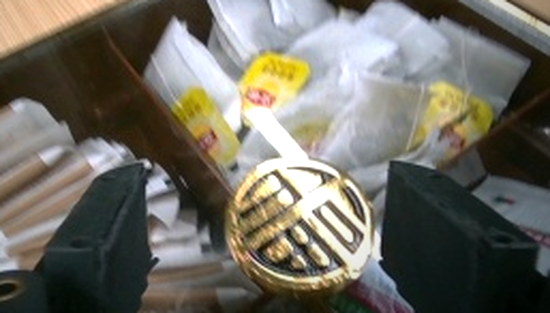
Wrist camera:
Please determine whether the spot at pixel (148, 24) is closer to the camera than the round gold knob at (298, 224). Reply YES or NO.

NO.

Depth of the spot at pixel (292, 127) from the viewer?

Maybe 157 mm.

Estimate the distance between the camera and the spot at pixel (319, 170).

About 112 mm from the camera.

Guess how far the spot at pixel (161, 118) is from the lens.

Close to 167 mm.

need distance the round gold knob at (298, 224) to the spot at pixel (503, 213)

Close to 99 mm.

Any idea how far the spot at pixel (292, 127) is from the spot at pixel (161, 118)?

Roughly 48 mm.

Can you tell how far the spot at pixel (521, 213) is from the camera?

Maybe 166 mm.

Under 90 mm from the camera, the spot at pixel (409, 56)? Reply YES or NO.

NO.

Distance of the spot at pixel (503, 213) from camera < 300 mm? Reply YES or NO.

YES.

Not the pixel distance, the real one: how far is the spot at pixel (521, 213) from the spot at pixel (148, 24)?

Around 155 mm, point to point.

